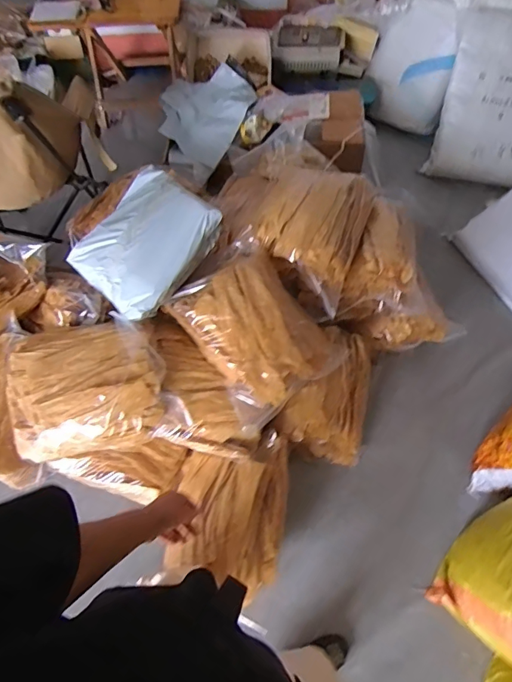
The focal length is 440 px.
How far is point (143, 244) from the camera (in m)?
1.21
